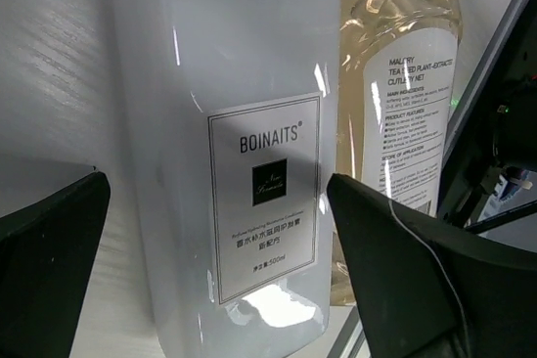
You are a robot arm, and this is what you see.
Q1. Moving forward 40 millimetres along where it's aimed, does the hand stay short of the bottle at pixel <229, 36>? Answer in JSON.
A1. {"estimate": false}

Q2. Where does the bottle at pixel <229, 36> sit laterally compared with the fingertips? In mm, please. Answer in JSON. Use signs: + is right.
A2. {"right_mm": 3}

